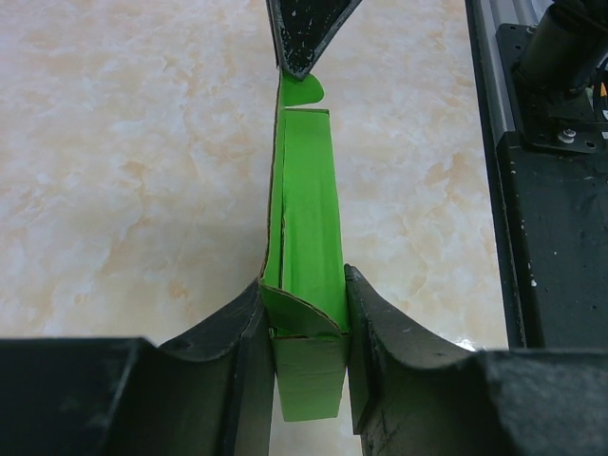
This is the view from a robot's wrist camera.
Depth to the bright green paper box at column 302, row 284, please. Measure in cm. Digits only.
11.6
